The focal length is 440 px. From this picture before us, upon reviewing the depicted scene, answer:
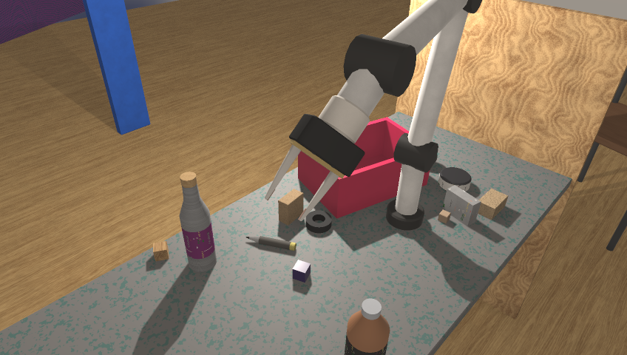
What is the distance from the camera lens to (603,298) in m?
1.718

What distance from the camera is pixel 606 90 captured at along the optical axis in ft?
3.691

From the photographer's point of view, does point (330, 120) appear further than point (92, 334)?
No

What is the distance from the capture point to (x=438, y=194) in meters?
1.201

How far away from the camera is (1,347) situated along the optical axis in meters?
0.795

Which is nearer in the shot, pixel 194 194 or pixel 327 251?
pixel 194 194

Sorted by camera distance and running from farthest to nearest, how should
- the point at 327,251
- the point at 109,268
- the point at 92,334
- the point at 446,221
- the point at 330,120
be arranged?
1. the point at 109,268
2. the point at 446,221
3. the point at 327,251
4. the point at 92,334
5. the point at 330,120

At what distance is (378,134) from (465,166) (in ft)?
0.913

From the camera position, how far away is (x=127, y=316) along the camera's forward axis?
2.810 feet

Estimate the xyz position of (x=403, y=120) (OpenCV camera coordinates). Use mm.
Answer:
(314, -198, 1548)

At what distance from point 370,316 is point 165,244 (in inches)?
20.55

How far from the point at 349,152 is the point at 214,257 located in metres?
0.494

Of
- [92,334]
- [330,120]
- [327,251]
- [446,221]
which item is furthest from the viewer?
[446,221]

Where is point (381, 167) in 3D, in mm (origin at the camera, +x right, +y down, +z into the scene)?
(169, -25, 1097)

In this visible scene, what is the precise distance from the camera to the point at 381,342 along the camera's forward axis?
0.684 metres

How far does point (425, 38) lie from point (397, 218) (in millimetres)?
500

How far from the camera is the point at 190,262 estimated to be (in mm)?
946

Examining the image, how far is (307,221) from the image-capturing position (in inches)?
42.04

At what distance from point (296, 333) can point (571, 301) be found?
135.7cm

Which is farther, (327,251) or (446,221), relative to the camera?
(446,221)

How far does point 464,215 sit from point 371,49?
0.640 meters

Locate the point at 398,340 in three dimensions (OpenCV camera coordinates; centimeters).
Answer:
(15.9, 30.3, 82.4)

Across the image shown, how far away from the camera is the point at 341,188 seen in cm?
106.0
